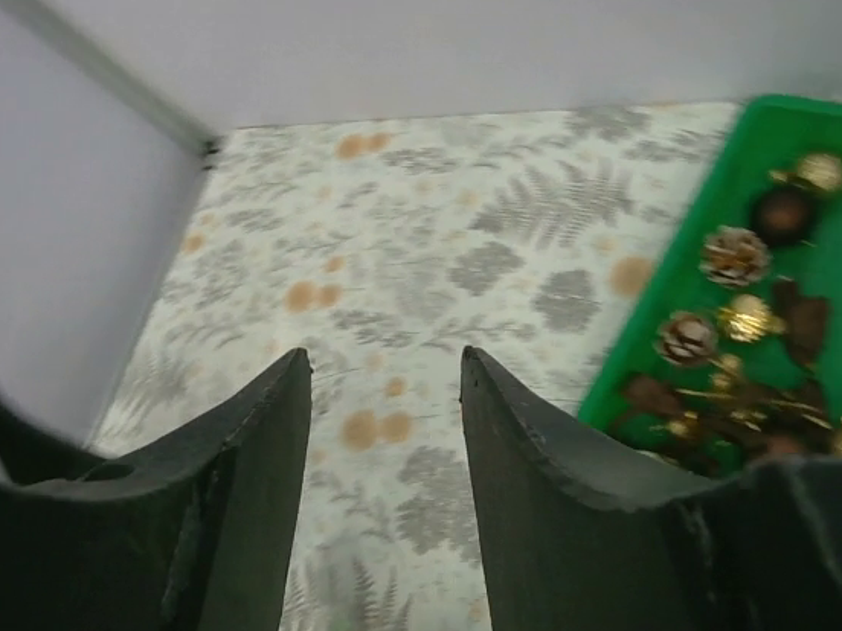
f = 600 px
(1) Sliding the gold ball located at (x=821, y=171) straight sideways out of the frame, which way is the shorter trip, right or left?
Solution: right
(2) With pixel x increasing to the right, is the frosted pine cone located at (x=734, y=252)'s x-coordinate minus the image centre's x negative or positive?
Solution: positive
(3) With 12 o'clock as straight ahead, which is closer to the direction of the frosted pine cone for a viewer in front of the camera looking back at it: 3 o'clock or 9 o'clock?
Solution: 9 o'clock
